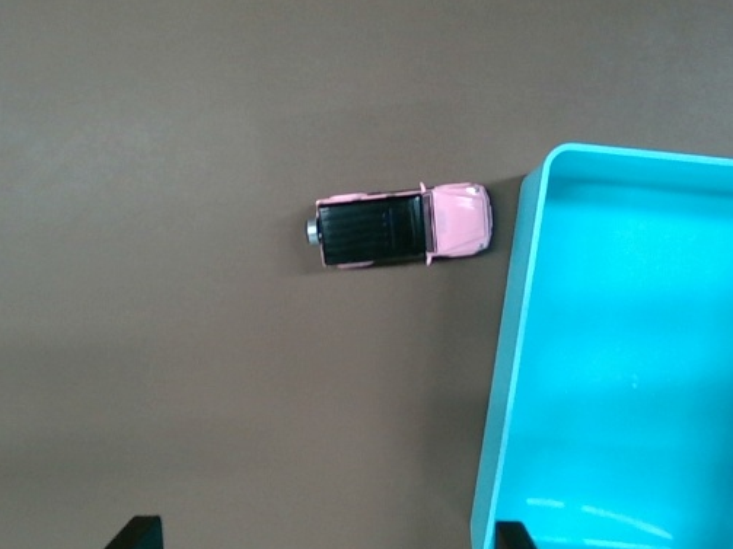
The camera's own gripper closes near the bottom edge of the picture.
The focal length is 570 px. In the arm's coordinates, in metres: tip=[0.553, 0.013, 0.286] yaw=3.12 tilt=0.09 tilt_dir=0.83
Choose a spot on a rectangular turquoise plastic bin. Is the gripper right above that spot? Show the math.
Rectangular turquoise plastic bin: at (660, 431)
Going straight down, the gripper lands at: (374, 335)
Offset right in the image ≈ 0.229 m
Offset up in the image ≈ -0.078 m
Image right, in the arm's axes = (cos(yaw), sin(yaw)) = (cos(3.12), sin(3.12)) = (-1.000, 0.022)
Image up, in the arm's axes = (-sin(yaw), cos(yaw)) = (-0.022, -1.000)
Move = offset right × image right + offset up × image up = 0.229 × (-1.000, 0.022) + (-0.078) × (-0.022, -1.000) = (-0.227, 0.083) m
Goal = tip + move = (0.553, 0.013) + (-0.227, 0.083) = (0.326, 0.096) m
Distance to move = √((-0.227)² + 0.083²) = 0.242 m
Lined up (within 0.02 m)? 0.242 ≥ 0.02, so no
